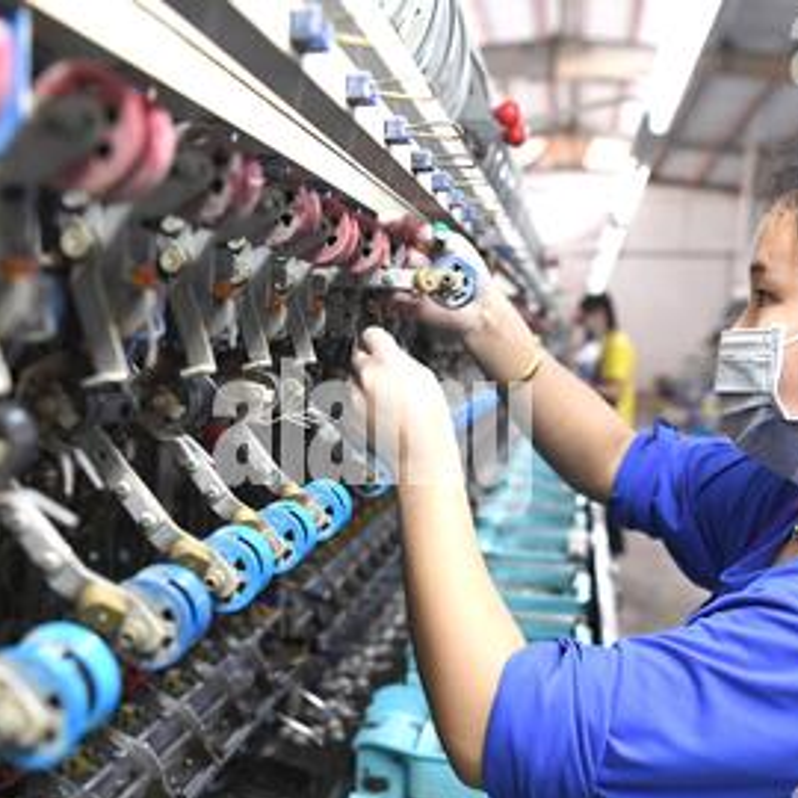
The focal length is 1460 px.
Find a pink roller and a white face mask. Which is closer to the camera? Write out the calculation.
Pink roller: pixel (116, 134), depth ≈ 60.3 cm
White face mask: pixel (766, 406), depth ≈ 89.9 cm
Compare the depths: 60.3 < 89.9
Closer to the camera: pink roller
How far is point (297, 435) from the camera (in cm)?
98.2
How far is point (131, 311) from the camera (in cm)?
69.1
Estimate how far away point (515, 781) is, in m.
0.78
